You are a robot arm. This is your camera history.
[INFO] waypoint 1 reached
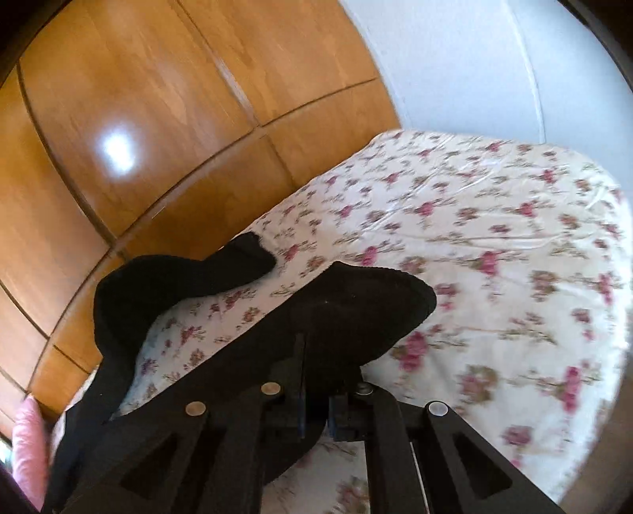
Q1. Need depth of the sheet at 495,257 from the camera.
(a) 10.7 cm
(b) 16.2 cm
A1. b

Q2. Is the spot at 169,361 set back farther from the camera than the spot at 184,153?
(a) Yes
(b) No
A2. b

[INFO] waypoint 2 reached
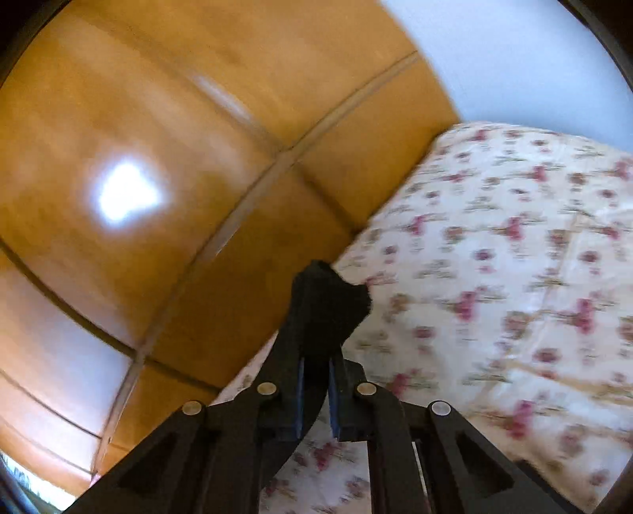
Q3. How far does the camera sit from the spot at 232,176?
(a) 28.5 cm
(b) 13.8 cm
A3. a

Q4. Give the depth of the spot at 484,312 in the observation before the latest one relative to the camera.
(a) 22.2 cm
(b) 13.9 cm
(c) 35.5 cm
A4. b

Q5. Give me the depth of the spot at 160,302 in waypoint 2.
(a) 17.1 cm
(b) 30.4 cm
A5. b

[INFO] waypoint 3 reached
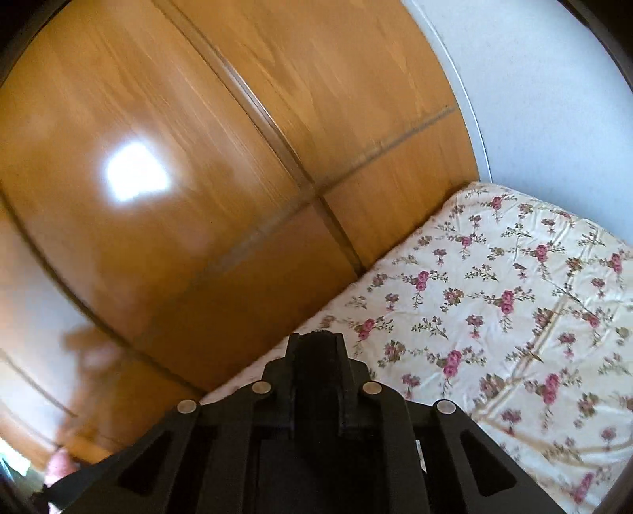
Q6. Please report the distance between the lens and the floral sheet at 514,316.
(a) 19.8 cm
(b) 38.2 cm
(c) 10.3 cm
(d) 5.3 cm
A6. a

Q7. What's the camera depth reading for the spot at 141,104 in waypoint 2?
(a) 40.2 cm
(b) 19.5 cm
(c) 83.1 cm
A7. b

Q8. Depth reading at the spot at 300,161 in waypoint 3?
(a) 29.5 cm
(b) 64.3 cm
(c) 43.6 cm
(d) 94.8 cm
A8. a

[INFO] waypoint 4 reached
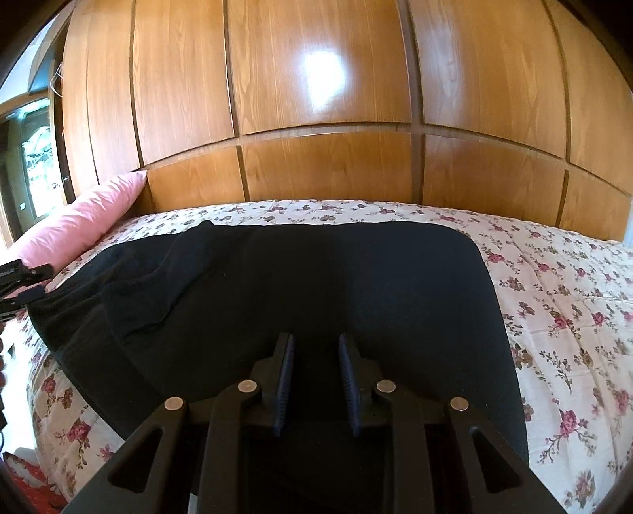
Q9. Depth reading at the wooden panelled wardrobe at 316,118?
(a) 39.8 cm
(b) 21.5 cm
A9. a

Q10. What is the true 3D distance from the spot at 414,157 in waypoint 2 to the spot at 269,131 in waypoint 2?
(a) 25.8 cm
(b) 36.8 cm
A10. a

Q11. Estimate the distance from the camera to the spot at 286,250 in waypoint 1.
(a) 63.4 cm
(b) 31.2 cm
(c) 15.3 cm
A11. b

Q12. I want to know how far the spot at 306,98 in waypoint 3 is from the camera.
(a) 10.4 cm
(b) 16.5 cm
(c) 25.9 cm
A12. c

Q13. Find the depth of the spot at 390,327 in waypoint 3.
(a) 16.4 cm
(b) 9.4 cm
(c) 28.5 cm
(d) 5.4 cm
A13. c

